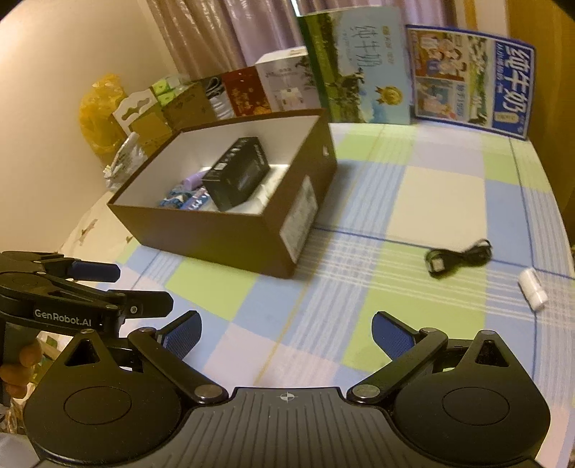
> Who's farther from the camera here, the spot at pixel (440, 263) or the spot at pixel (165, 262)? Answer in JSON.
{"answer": "spot at pixel (165, 262)"}
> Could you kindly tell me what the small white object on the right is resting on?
It is resting on the checked tablecloth.
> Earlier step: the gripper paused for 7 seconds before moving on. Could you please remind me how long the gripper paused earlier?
The gripper paused for 7 seconds.
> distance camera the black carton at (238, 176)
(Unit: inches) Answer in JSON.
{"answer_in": 17.4}
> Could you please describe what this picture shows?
A black gripper reaches over a table with a checked cloth, where there is a brown box with items inside, a small dark object, a small white object and some colourful boxes or books at the back.
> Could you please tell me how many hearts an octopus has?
Three hearts.
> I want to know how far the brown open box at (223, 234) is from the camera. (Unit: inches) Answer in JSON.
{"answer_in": 12.5}
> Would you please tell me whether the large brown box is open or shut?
It is open.
